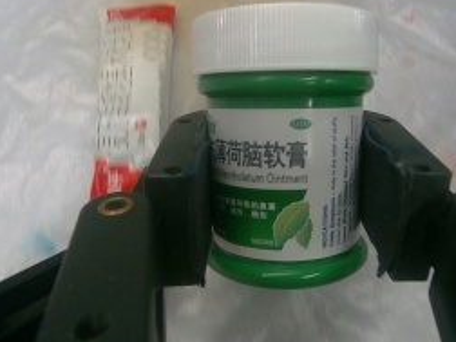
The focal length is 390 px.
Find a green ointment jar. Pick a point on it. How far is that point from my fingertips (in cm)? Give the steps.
Where the fingertips would meet: pixel (278, 151), depth: about 10.8 cm
Green ointment jar: pixel (285, 55), depth: about 8.0 cm
Ahead = object depth - fingertip depth = 8.0 - 10.8 = -2.8 cm
Right of the fingertips: about 0.0 cm
Down from the fingertips: about -1.8 cm
Straight-line distance = sqrt(ahead^2 + right^2 + down^2) = sqrt((-2.8)^2 + 0.0^2 + (-1.8)^2) = 3.3 cm
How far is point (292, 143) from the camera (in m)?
0.09
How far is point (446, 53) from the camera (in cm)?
17.7
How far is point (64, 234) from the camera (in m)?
0.12
